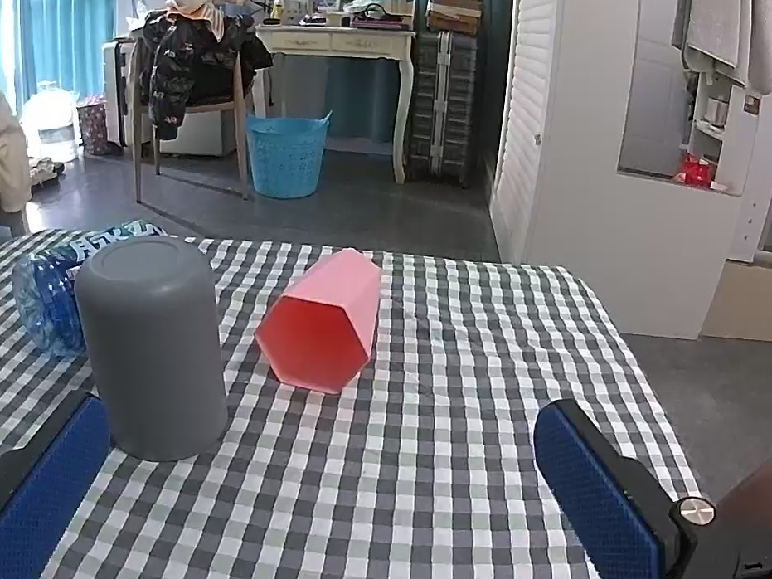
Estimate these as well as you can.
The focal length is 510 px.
the blue bucket width (real): 302 mm.
distance from the blue bucket seen at [284, 148] to the pink hexagonal cup seen at [317, 338]: 1801 mm.
the blue bucket distance from viewpoint: 2023 mm.
